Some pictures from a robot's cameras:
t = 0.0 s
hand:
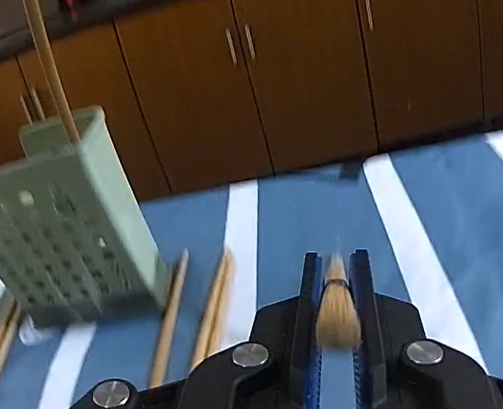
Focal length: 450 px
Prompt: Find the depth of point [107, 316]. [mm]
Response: 333

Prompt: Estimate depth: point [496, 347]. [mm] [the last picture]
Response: 222

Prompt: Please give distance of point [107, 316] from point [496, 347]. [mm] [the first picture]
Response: 272

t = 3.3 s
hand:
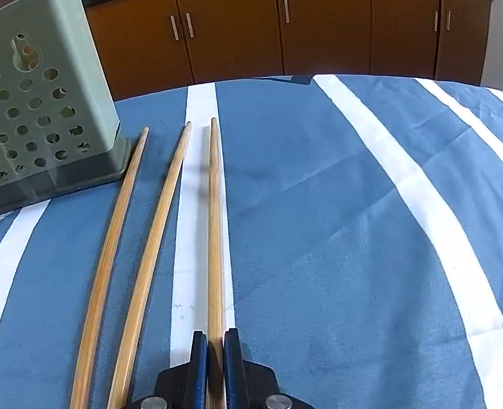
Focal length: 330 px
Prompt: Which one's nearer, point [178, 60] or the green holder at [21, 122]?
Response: green holder at [21, 122]

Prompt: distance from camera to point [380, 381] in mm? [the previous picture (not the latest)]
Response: 75

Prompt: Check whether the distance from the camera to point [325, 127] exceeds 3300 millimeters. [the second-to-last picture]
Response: No

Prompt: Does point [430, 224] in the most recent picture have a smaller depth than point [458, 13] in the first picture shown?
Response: Yes

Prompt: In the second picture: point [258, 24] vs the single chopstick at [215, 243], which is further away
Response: point [258, 24]

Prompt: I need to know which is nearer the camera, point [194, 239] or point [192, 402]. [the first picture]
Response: point [192, 402]

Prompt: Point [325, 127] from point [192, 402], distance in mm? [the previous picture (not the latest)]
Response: 1467

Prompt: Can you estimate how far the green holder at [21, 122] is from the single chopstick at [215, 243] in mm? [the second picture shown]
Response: 149

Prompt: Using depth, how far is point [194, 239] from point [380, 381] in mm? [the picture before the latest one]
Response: 326

